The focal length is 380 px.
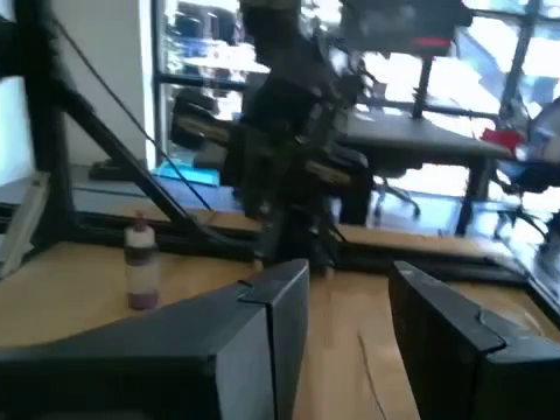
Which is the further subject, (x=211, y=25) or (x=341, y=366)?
(x=211, y=25)

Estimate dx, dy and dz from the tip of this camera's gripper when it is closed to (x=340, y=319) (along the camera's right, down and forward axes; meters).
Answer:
(0.054, 0.118, 0.359)

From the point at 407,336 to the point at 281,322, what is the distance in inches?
1.29

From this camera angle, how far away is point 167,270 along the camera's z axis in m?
0.55

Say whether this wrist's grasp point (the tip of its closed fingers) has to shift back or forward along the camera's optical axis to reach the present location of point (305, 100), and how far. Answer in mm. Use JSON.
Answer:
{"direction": "forward", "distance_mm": 250}

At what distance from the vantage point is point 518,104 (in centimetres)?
265.5

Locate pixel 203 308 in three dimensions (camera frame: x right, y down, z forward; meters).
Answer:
(-0.013, 0.017, 0.067)

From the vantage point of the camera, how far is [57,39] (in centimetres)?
52.1

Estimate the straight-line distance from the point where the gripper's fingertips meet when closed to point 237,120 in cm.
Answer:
27.4

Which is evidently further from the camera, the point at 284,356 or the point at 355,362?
the point at 355,362

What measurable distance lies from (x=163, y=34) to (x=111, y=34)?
0.41m

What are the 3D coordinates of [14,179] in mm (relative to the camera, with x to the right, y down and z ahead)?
(-2075, -243, 3166)

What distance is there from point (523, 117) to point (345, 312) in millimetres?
2751

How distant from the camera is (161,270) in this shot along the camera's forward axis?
54.9 centimetres

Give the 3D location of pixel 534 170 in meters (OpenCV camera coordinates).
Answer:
(1.796, -0.275, 2.480)

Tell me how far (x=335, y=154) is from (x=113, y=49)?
133.65 inches

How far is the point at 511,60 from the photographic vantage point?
9.534ft

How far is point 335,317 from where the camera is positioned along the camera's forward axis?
469 mm

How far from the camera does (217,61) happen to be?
3363 mm

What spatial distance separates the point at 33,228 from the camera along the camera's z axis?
55.7 cm

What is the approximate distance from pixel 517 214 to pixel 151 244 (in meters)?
3.26

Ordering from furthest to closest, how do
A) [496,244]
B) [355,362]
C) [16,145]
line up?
1. [16,145]
2. [496,244]
3. [355,362]

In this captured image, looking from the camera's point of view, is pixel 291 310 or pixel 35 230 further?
pixel 35 230

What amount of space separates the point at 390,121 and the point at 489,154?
0.36m

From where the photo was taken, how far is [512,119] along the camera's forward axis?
2641mm

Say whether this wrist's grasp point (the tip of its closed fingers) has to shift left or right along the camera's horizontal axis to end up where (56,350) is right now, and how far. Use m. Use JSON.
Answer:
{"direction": "left", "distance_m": 0.047}

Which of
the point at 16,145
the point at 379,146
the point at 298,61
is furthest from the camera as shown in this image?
the point at 16,145
